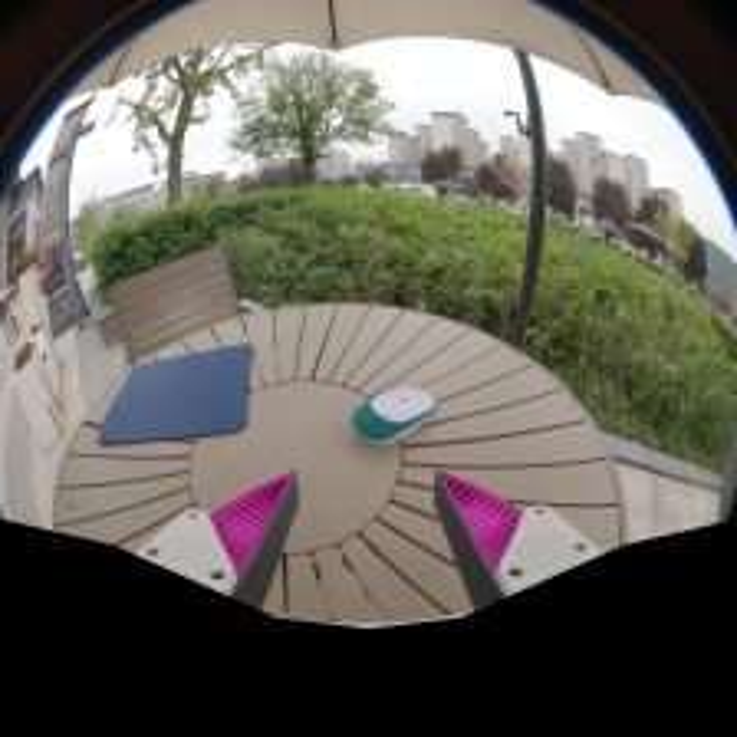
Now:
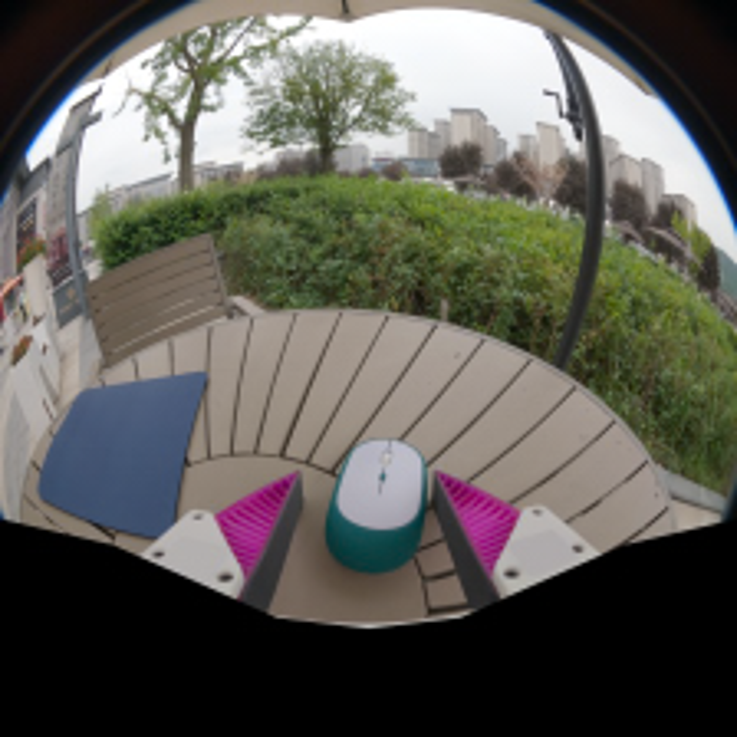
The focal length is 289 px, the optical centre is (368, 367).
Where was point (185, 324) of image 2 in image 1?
[200, 324]
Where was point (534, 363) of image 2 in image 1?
[472, 333]
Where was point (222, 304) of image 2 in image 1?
[231, 307]
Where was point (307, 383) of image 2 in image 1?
[321, 347]
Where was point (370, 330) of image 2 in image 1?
[358, 317]
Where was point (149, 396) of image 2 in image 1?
[206, 362]
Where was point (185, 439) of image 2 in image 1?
[245, 381]
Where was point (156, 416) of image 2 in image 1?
[216, 372]
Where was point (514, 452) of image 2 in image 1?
[450, 378]
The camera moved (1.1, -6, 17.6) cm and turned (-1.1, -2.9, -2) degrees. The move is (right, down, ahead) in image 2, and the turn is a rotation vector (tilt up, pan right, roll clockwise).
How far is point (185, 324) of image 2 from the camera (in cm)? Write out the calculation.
Same point in image 1: (200, 324)
Lens distortion: too large to triangulate
Depth ≈ 74.3 cm
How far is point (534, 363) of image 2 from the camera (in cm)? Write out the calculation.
Same point in image 1: (472, 333)
Lens distortion: too large to triangulate
Depth ≈ 32.2 cm
